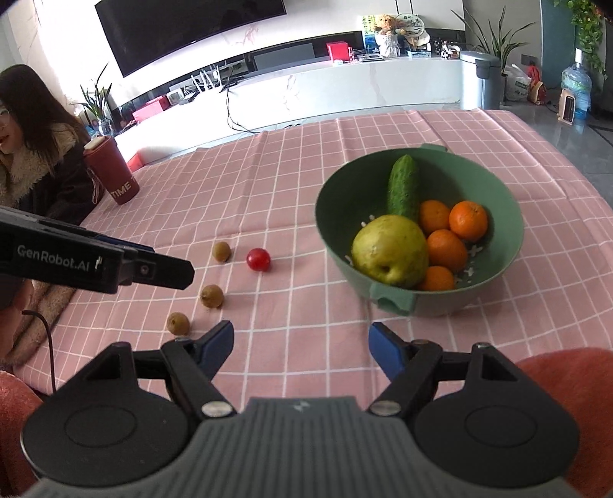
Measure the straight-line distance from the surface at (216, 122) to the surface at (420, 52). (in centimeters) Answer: About 136.7 cm.
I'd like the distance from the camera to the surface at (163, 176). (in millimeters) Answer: Looks like 585 mm.
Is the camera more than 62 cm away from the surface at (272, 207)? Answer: No.
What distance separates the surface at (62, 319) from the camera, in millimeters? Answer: It's roughly 357 mm from the lens.
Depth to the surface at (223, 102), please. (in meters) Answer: 1.517 m or so.
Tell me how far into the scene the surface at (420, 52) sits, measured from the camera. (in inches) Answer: About 52.0 in from the camera.
